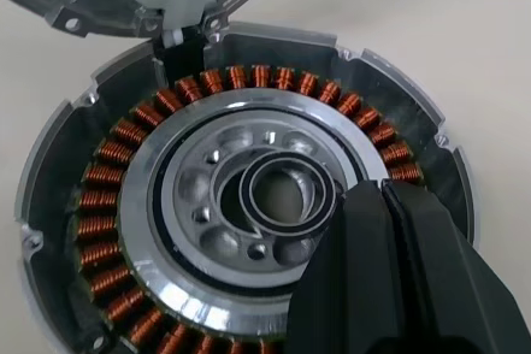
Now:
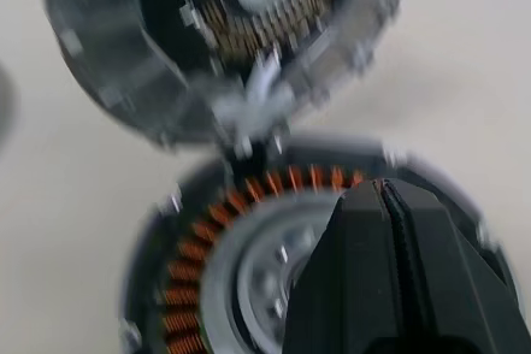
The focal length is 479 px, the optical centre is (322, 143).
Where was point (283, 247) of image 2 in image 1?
[216, 150]
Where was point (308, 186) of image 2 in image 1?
[251, 87]
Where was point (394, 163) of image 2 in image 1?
[346, 61]
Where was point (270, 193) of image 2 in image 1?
[208, 94]
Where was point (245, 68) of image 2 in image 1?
out of view
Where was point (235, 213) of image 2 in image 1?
[166, 114]
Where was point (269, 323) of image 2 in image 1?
[194, 228]
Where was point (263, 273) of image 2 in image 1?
[193, 178]
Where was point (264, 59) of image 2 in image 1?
out of view
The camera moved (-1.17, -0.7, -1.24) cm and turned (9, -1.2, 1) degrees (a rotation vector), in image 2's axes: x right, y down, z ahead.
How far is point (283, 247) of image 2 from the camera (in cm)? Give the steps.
In image 1: (216, 150)
Lens distortion: small
Without the rotation = (216, 150) rotated by (-9, 1.2, -1) degrees = (226, 228)
Parallax in x = 226 - 283 = -57 px
Pixels from centre = 226 - 322 = -96 px
Depth = (focal length * move right - pixels from centre * move ahead) / parallax = (479 * (-1.17) - (-96) * (-1.24)) / (-57) = (-560.43 - 119.04) / (-57) = -679.47 / (-57) = 11.9 cm
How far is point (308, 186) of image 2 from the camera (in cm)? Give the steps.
In image 1: (251, 87)
Lens distortion: small
Without the rotation = (251, 87) rotated by (-9, 1.2, -1) degrees = (261, 164)
Parallax in x = 261 - 308 = -47 px
Pixels from centre = 261 - 322 = -61 px
Depth = (focal length * move right - pixels from centre * move ahead) / parallax = (479 * (-1.17) - (-61) * (-1.24)) / (-47) = (-560.43 - 75.64) / (-47) = -636.07 / (-47) = 13.5 cm
